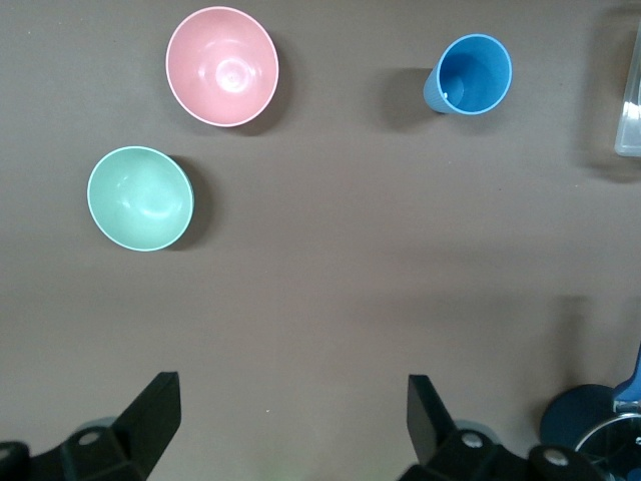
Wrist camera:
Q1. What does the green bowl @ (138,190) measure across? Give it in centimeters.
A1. 13.4 centimeters

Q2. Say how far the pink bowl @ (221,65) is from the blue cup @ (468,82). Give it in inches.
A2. 12.7 inches

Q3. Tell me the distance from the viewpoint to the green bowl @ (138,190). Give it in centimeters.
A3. 53.4 centimeters

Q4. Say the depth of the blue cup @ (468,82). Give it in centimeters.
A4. 50.6 centimeters

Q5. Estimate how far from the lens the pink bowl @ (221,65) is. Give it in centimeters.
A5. 50.3 centimeters

